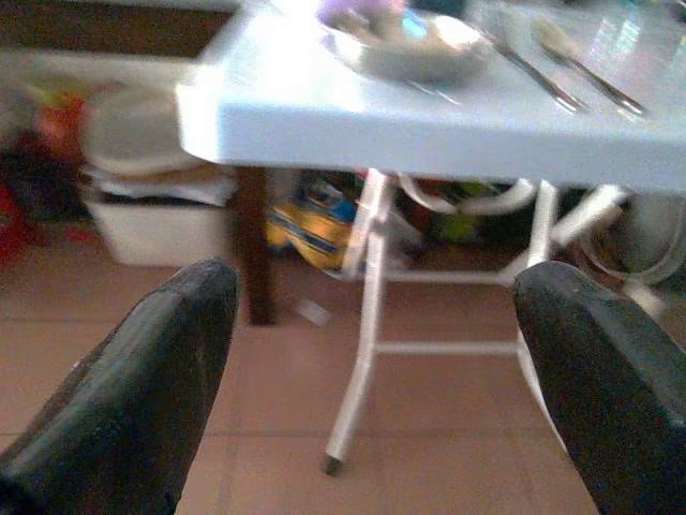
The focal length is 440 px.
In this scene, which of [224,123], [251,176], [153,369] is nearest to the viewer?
[153,369]

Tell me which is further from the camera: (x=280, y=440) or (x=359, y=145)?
(x=280, y=440)

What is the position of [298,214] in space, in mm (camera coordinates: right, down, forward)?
(-104, -90, 1031)

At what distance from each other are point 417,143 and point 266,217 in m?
0.610

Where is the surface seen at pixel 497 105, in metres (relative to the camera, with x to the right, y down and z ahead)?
(0.114, -0.107, 0.317)

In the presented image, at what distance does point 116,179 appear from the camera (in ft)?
3.465

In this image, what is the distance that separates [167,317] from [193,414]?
20 mm

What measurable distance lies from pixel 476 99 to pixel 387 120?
0.088 metres

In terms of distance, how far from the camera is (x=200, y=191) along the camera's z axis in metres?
1.040

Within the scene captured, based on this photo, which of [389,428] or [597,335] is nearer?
[597,335]

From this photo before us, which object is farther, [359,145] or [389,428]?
[389,428]

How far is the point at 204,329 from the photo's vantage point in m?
0.080

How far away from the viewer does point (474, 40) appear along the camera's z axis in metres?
0.368

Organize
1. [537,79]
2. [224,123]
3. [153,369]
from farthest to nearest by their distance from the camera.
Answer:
[537,79] > [224,123] > [153,369]

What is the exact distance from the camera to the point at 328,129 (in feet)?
0.917

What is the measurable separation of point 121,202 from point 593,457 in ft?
3.819

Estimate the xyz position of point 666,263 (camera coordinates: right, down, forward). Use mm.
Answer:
(792, 28, 1057)

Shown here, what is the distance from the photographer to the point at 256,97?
282mm

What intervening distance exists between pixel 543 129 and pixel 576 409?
25.6 centimetres

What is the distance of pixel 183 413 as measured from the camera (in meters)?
0.073

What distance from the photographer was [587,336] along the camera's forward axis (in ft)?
0.237

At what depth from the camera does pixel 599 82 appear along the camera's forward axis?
1.300 feet
